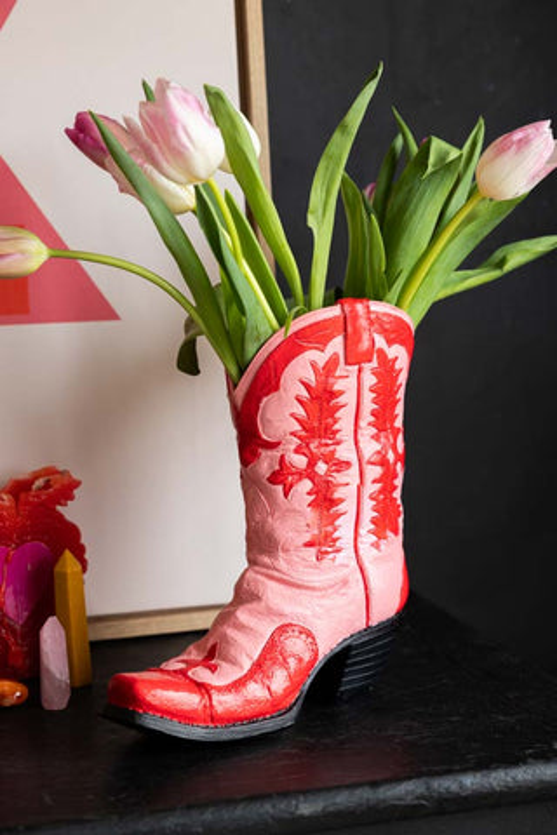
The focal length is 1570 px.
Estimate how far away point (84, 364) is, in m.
1.14
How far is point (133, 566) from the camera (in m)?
1.15
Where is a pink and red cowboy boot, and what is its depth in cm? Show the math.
Location: (300, 533)
Edge pixels: (230, 738), (380, 303)
Size in the image = sqrt((380 - 230)**2 + (738 - 303)**2) = 460 px
Real size ~ 26.7 cm
Distance from the camera = focal length * real size / size in the image = 1570 * 26.7 / 460 = 91.1 cm
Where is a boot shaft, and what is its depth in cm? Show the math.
Location: (326, 442)
Edge pixels: (315, 578), (340, 303)
Size in the image = sqrt((340 - 315)**2 + (578 - 303)**2) = 276 px
Real size ~ 16.1 cm
Distance from the camera = focal length * real size / size in the image = 1570 * 16.1 / 276 = 91.6 cm
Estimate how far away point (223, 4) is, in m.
1.16
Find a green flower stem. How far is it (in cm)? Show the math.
Location: (164, 287)
Edge pixels: (49, 249), (241, 369)
Size in the image = sqrt((241 - 49)**2 + (369 - 249)**2) = 226 px
Real size ~ 13.4 cm
Distance from the camera = focal length * real size / size in the image = 1570 * 13.4 / 226 = 93.1 cm
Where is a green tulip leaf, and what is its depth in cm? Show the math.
Location: (178, 253)
Edge pixels: (91, 113), (237, 378)
Size in the image = sqrt((237 - 91)**2 + (378 - 113)**2) = 303 px
Real size ~ 17.9 cm
Distance from the camera = focal length * real size / size in the image = 1570 * 17.9 / 303 = 92.7 cm
